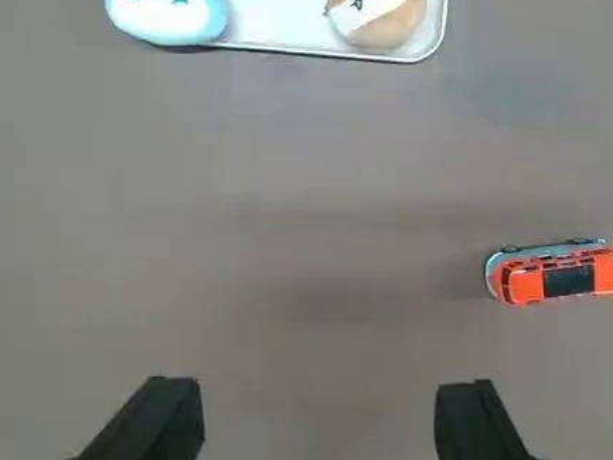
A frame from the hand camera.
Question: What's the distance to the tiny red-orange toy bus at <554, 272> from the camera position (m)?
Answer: 0.503 m

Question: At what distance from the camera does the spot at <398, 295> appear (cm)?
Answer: 57.0 cm

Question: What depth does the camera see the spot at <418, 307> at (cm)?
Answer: 57.1 cm

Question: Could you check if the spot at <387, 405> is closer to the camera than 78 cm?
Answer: yep

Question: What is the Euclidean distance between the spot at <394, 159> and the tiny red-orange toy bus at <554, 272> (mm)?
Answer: 189 mm

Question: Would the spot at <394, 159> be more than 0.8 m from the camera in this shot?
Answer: nope

